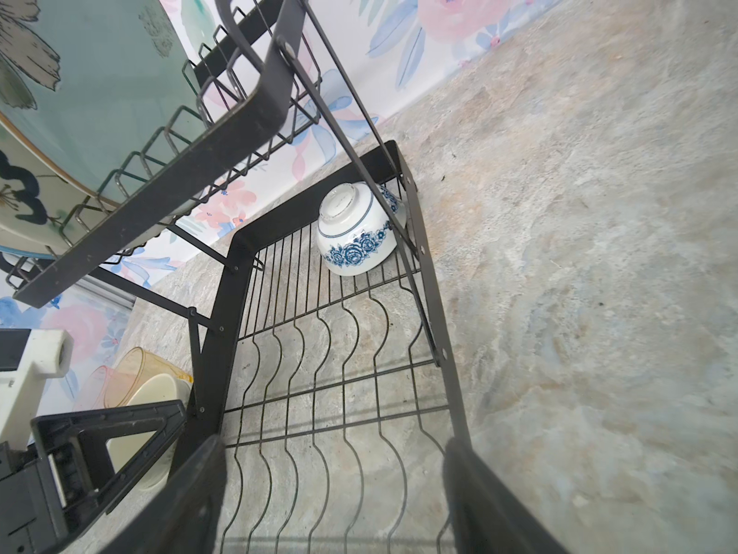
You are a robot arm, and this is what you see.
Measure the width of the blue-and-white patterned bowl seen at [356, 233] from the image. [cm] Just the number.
8.3
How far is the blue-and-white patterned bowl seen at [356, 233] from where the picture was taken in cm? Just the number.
32.9
